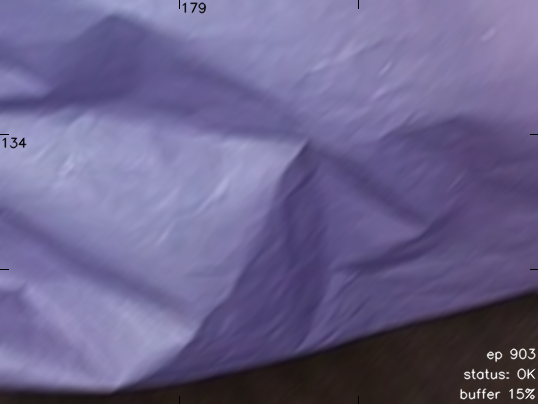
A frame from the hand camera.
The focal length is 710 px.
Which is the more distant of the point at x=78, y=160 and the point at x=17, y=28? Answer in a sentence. It's the point at x=78, y=160.
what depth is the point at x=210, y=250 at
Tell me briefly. Around 20.0 centimetres.
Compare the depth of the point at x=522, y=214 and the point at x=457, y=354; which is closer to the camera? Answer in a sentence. The point at x=522, y=214 is closer.
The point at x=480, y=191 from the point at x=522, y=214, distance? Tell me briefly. About 3.0 centimetres, straight-line.
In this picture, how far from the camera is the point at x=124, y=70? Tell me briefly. Looks like 16.1 centimetres.
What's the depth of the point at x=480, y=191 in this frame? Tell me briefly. Depth: 21.3 centimetres.
